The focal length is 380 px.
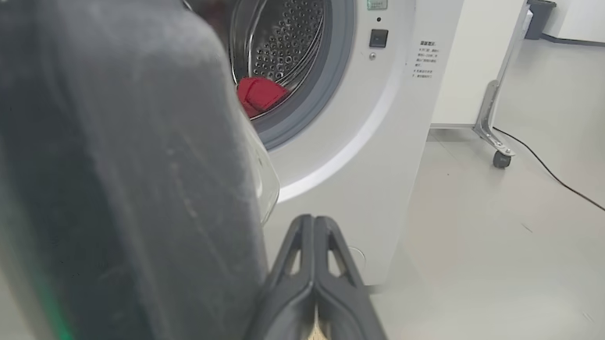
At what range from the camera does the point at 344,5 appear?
41.1 centimetres

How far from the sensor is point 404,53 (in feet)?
1.43

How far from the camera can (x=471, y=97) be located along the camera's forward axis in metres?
1.18

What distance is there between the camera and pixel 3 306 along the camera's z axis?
1.691 ft

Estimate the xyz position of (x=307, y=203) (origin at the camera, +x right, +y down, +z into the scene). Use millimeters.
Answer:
(7, 45, 522)

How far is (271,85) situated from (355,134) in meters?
0.13

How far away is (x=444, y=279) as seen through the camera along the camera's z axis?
79.8 cm

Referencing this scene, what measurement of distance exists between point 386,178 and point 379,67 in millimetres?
158

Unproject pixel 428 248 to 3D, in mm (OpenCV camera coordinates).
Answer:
(289, 180, 866)

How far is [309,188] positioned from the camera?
509 mm

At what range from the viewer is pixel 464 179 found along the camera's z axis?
115.8 cm

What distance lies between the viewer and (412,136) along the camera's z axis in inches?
19.35

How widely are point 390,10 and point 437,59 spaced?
78 millimetres

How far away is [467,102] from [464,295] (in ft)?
2.15

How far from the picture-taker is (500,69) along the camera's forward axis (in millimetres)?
1146

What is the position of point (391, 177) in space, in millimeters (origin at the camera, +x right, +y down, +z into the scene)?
(123, 10, 526)
